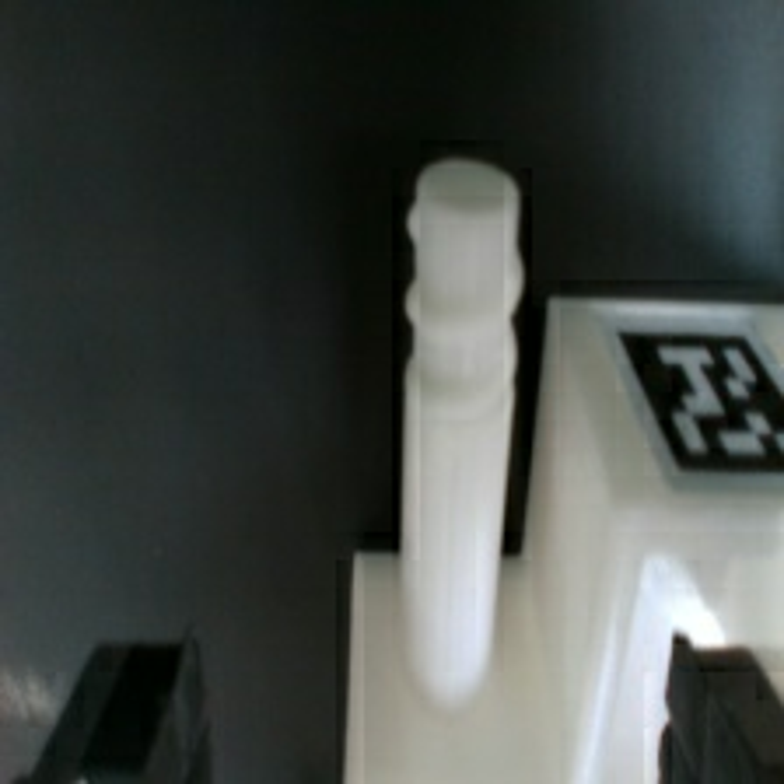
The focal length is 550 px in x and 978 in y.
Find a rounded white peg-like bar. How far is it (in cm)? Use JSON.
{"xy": [467, 386], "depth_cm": 7.1}
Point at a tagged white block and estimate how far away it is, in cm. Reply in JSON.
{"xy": [666, 404], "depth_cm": 7.6}
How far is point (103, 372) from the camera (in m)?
0.092
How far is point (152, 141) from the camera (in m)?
0.081
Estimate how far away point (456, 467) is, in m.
0.075
